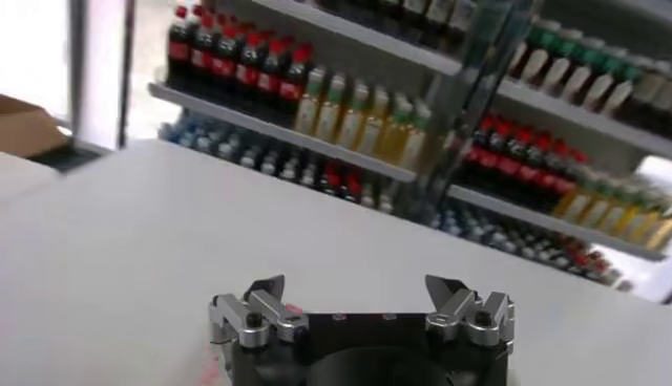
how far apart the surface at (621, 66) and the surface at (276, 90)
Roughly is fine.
42 inches
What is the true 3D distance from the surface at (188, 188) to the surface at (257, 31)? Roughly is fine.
33 inches
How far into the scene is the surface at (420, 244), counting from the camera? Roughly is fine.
22 inches
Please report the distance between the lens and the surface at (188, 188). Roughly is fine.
19 inches
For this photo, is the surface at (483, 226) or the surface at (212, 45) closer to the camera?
the surface at (212, 45)
